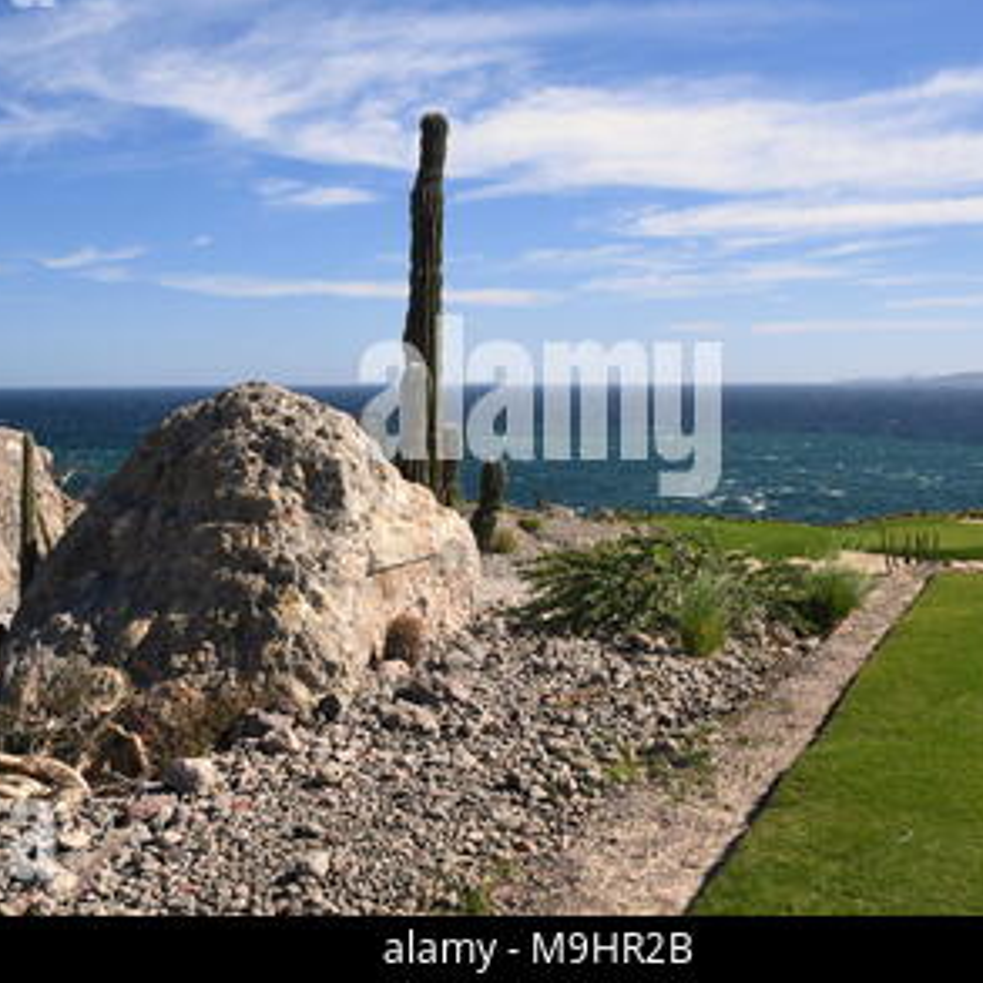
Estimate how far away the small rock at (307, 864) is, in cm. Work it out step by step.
Edge pixels: (292, 864), (331, 864)
Physical span ≈ 24.3 cm
Apparent span = 331 - 292 = 39 px
Focal length ≈ 1090 px
Depth = focal length · physical span / apparent span = 1090 · 24.3 / 39 = 679.2 cm
